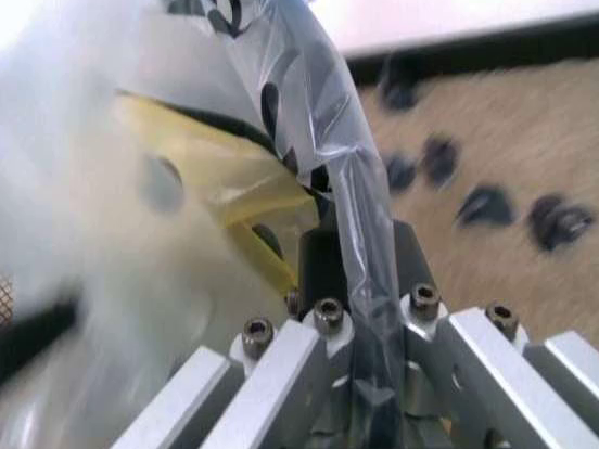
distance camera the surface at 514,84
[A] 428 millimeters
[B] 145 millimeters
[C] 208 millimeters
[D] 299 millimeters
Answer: A
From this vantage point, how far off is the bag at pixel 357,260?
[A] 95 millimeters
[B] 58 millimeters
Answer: A
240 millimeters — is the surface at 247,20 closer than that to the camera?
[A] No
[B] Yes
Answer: B
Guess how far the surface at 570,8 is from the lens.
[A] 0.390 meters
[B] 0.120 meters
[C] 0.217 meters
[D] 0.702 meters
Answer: A
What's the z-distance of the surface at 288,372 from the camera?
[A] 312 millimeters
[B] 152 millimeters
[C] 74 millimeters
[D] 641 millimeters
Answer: C
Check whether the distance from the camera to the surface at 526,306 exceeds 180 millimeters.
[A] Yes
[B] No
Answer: A
